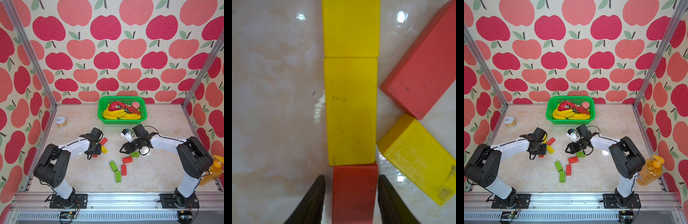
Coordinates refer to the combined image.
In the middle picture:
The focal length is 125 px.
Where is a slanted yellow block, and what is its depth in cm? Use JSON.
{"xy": [422, 163], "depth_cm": 8.4}
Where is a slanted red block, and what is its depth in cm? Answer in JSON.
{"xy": [437, 58], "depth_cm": 7.1}
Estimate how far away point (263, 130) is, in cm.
8.7
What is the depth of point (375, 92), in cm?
7.2
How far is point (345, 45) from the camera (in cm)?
6.6
